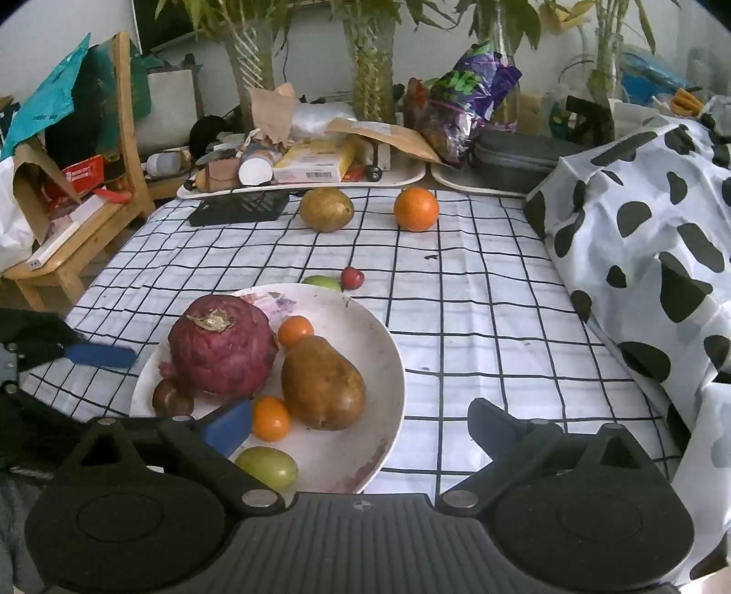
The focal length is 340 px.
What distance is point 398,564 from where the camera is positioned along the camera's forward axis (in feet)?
0.128

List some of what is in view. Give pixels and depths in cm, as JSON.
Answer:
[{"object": "bench", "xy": [480, 329], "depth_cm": 27.8}, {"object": "small red fruit", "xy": [352, 278], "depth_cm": 31.8}, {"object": "golden-brown round fruit", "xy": [327, 209], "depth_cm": 36.7}, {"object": "large orange", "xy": [416, 209], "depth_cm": 36.0}]

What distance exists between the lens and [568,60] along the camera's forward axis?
0.695m

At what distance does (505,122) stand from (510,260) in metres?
0.343

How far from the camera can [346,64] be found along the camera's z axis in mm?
864

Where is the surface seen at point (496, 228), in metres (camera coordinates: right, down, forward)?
(0.164, -0.109, 0.385)

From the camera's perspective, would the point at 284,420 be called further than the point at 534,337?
No

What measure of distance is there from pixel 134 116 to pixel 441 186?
905 mm

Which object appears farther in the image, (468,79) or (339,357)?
(468,79)

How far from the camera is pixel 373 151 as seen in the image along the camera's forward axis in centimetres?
49.6

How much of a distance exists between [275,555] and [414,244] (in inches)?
13.99

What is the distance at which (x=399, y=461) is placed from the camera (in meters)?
0.206

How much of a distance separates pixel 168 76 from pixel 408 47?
74.9 centimetres

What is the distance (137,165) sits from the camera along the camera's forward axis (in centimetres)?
74.3

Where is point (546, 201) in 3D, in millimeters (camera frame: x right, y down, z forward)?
(234, -148, 371)

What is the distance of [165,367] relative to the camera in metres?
0.245

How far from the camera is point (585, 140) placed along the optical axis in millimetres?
452

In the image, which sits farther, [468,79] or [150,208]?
[150,208]
